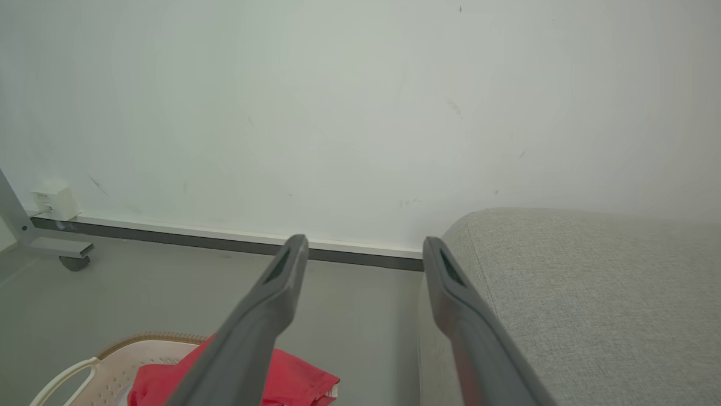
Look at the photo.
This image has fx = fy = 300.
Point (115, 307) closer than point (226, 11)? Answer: No.
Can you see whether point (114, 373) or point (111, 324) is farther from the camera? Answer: Point (111, 324).
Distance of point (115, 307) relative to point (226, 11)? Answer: 680 millimetres.
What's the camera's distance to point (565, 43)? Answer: 508 millimetres.
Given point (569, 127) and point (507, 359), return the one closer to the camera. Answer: Point (507, 359).
